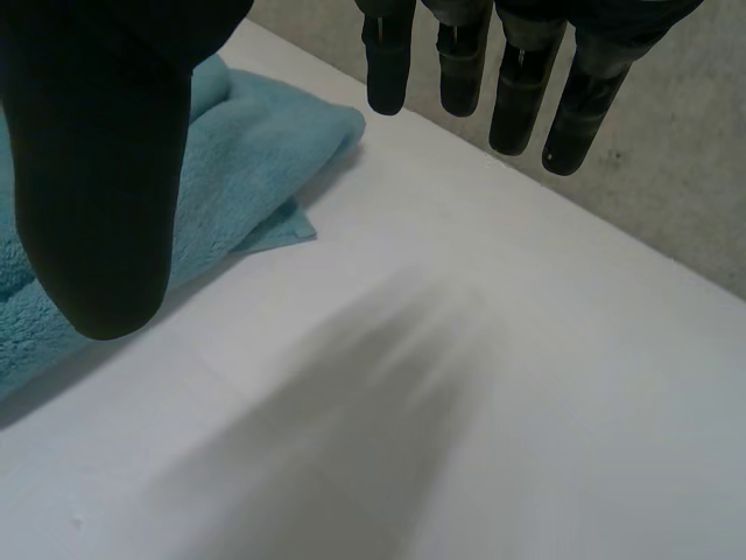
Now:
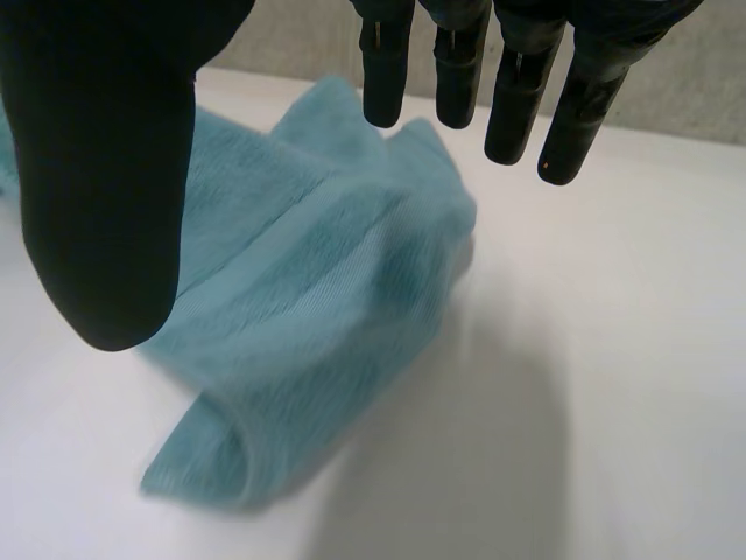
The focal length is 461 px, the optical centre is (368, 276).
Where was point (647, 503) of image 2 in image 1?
out of view
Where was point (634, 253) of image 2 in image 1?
[688, 464]
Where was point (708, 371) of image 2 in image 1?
out of view
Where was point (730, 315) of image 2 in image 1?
out of view
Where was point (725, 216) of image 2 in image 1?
out of view
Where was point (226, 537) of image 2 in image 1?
out of view
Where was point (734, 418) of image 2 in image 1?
out of view
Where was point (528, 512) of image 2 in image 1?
out of view
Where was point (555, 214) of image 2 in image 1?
[616, 376]
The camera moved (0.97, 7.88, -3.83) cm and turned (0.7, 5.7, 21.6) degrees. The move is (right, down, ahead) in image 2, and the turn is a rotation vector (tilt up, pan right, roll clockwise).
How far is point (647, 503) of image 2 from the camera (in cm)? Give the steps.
In image 1: out of view, so can't triangulate
Depth ≈ 27.2 cm
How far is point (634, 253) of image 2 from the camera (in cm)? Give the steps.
In image 1: (688, 464)
Lens distortion: small
With the camera's turn undone = (688, 464) rotated by (-0.7, -5.7, -21.6) degrees = (669, 343)
Parallax in y = 343 - 253 = 90 px
Pixels from centre = 343 - 276 = 67 px
Depth = (focal length · move down - pixels from centre · move ahead) / parallax = (461 · 7.88 - 67 · (-3.83)) / 90 = (3632.68 - (-256.61)) / 90 = 3889.29 / 90 = 43.2 cm
